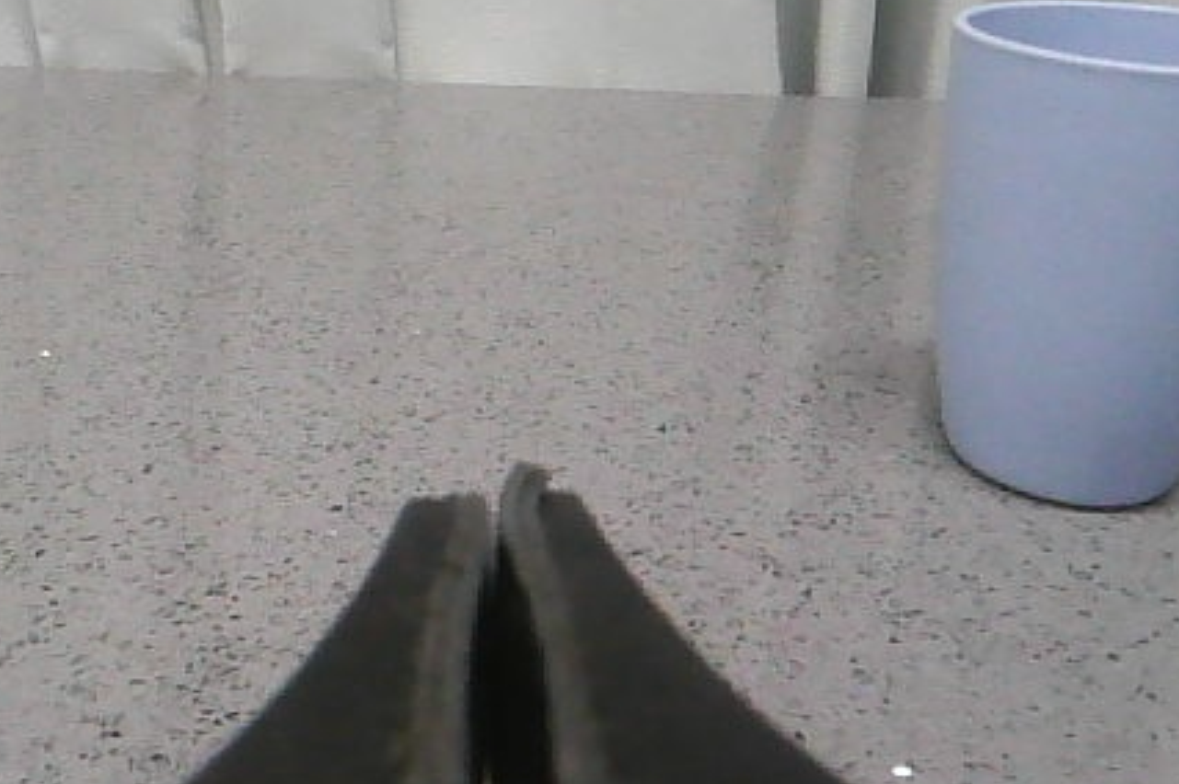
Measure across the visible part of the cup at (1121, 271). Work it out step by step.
Physical size ≈ 12.1 cm
Endpoints: (1092, 507), (1155, 6)
Apparent size = √((1155 - 1092)² + (507 - 6)²) = 505 px
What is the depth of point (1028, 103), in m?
0.281
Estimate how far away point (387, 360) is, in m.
0.380
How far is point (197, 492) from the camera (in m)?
0.310
